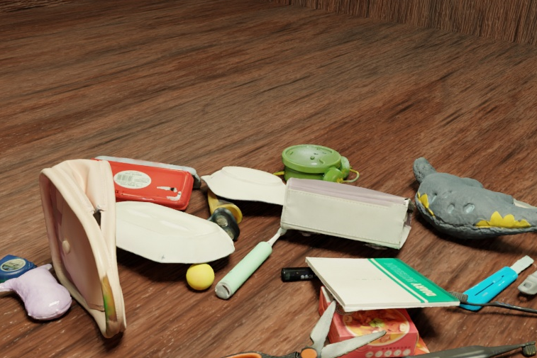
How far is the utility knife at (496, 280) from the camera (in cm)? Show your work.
Edge pixels: (461, 307), (529, 256)
True size parallel to the image plane ≈ 12.8 cm
Size in pixels = sqrt((529 - 461)^2 + (307 - 256)^2) = 85 px
Focal length ≈ 650 px
Distance = focal length * true size / size in pixels = 650 * 12.8 / 85 = 97.9 cm
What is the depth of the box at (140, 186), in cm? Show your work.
Edge pixels: (94, 158), (196, 174)
True size parallel to the image plane ≈ 19.0 cm
Size in pixels = sqrt((196 - 94)^2 + (174 - 158)^2) = 103 px
Distance = focal length * true size / size in pixels = 650 * 19.0 / 103 = 119.9 cm
